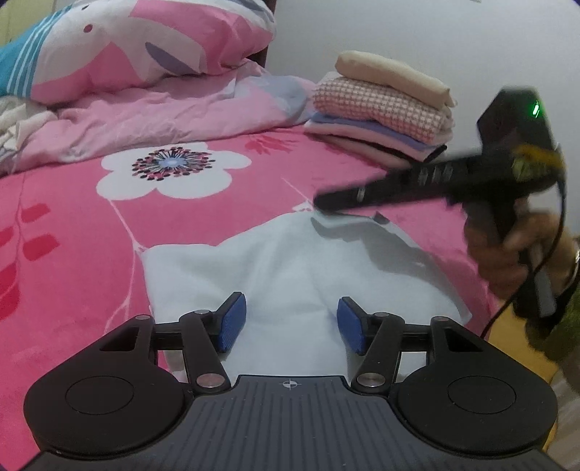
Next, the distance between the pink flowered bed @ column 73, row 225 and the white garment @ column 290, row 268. ~24.6 centimeters
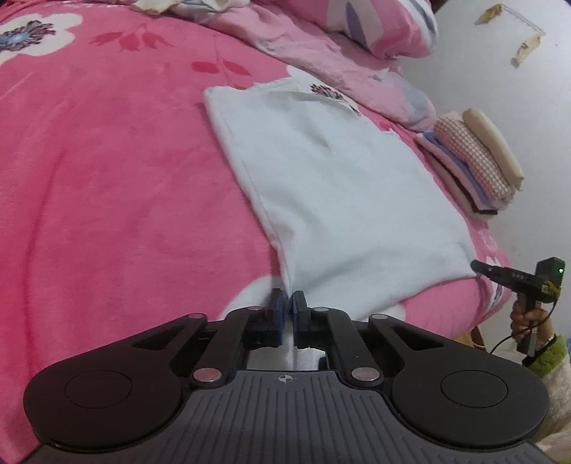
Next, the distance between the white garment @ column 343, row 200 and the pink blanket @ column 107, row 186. ~19.1 centimeters
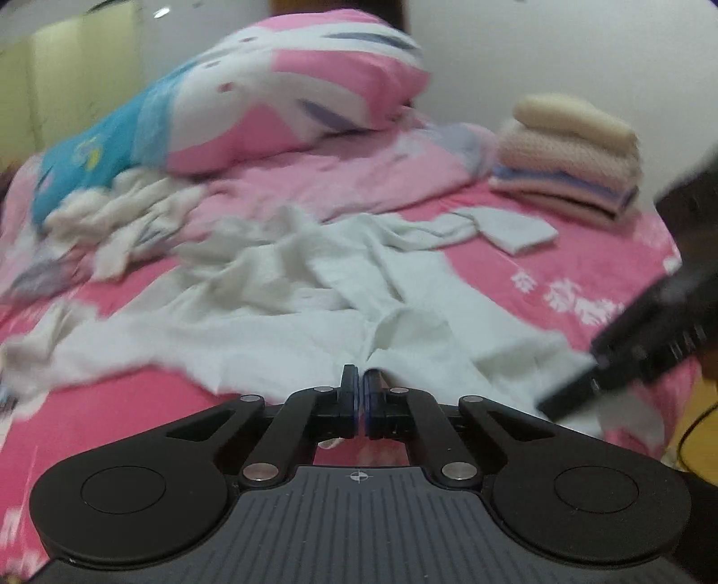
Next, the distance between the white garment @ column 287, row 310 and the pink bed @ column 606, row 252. ~46.7 centimeters
